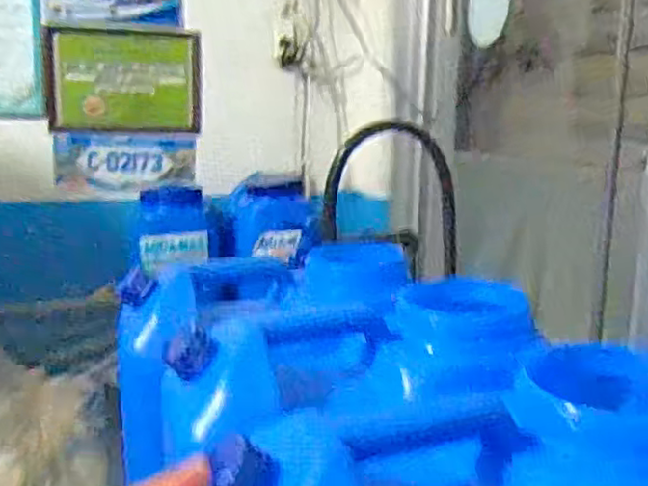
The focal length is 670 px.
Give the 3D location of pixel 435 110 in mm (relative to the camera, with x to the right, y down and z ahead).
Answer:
(244, -291, 1474)

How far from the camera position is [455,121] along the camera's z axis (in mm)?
1452

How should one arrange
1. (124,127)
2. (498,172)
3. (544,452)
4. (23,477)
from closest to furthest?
(544,452), (498,172), (23,477), (124,127)

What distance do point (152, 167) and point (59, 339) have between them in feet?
1.430

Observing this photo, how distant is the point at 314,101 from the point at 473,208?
473 mm

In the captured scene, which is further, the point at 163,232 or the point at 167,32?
the point at 167,32

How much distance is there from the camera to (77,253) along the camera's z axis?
160.2cm

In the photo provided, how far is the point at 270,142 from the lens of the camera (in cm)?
153.9

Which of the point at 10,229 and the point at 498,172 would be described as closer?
the point at 498,172

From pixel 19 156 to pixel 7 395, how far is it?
0.504 metres

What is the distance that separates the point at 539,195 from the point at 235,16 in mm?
757

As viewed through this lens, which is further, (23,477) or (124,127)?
(124,127)

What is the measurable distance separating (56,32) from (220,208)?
1.657 feet

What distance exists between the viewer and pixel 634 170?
0.960 metres

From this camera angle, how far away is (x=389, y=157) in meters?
1.503

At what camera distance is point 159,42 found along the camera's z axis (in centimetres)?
145.8

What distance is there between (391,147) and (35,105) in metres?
0.767

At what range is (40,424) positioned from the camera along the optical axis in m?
1.413

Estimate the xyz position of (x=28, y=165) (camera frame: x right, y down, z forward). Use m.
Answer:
(-0.641, -0.168, 1.460)

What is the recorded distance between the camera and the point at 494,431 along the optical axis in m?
0.414

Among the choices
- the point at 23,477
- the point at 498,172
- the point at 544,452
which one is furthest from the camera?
the point at 23,477

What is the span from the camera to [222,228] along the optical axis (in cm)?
131.1

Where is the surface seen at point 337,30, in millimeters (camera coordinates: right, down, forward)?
(32, -488, 1544)
